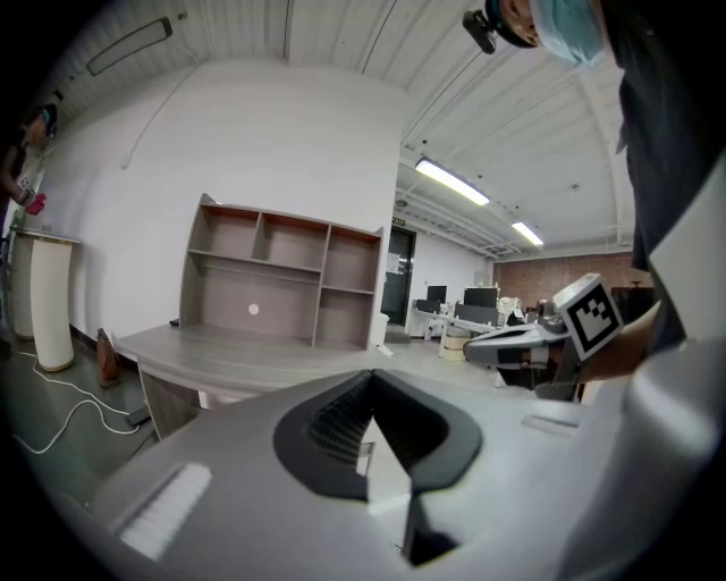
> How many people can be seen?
Two people.
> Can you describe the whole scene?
A fisheye view looks over a gripper towards a greyish wooden desk with an empty shelf unit, set against a white wall. A person wearing a face mask leans in at the upper right, and another person stands at the far left. Further back are desks with monitors, under a white ceiling with long lights.
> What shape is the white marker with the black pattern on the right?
Its patterned face is square.
> What depth does the camera see the surface at 442,153 at?
1765 millimetres
> I'd like the distance from the camera to the desk at 227,351.
471 millimetres
